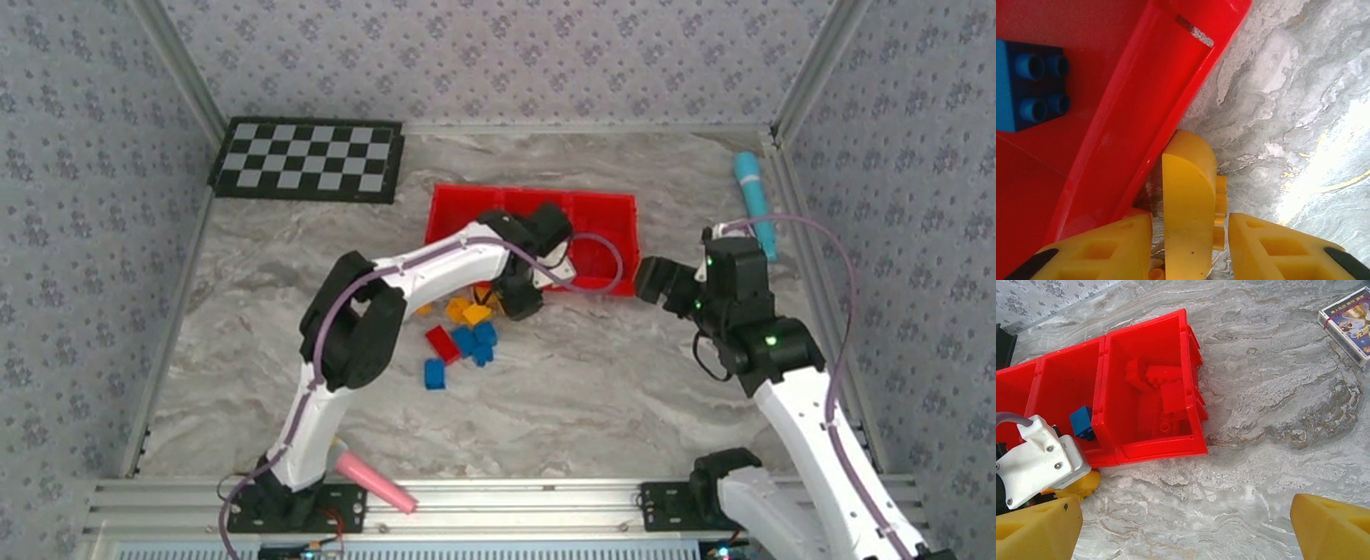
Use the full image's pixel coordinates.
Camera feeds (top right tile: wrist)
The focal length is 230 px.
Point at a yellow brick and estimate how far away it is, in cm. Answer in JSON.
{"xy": [1186, 216], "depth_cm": 8.9}
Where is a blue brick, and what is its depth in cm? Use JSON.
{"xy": [1031, 84], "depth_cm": 8.7}
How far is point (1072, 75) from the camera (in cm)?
10.6
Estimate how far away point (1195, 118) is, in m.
0.106
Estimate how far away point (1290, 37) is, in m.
0.090
